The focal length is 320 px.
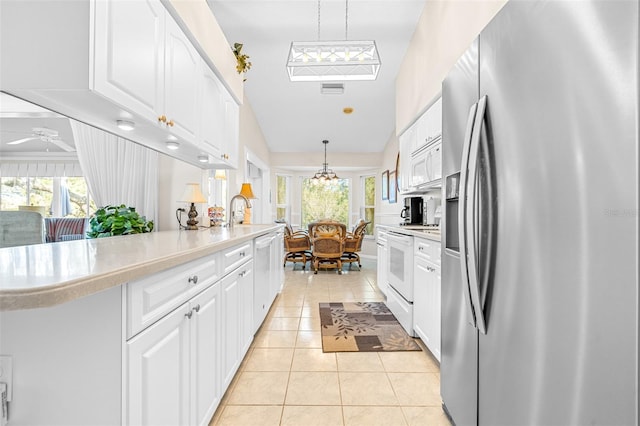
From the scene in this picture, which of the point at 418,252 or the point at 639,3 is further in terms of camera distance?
the point at 418,252

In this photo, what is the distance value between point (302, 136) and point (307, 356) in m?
5.17

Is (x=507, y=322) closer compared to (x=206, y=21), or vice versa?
(x=507, y=322)

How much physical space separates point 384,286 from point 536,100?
3322mm

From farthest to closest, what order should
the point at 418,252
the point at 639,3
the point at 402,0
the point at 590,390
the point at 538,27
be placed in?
1. the point at 402,0
2. the point at 418,252
3. the point at 538,27
4. the point at 590,390
5. the point at 639,3

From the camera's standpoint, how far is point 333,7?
10.9 ft

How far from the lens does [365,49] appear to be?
2877 millimetres

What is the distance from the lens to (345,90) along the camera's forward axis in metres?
5.16

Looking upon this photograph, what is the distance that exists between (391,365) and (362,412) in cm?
61

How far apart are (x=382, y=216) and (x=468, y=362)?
5.88 m

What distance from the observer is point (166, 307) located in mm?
1065

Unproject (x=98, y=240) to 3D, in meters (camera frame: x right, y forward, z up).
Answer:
(-1.23, 1.76, -0.15)

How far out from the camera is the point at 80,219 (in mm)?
5023

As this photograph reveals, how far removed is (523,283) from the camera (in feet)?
3.12

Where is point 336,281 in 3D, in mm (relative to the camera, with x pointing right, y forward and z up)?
(266, 5102, -1104)

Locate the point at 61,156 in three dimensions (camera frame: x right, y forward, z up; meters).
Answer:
(-3.91, 4.79, 0.86)

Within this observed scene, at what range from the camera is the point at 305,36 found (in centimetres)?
388

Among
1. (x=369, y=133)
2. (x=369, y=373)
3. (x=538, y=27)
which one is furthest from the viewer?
(x=369, y=133)

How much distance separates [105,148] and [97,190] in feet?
1.07

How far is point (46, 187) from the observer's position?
5.28 meters

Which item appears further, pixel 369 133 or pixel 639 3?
pixel 369 133

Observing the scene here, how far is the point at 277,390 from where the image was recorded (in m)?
1.92

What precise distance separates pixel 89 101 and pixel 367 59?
2.35 metres
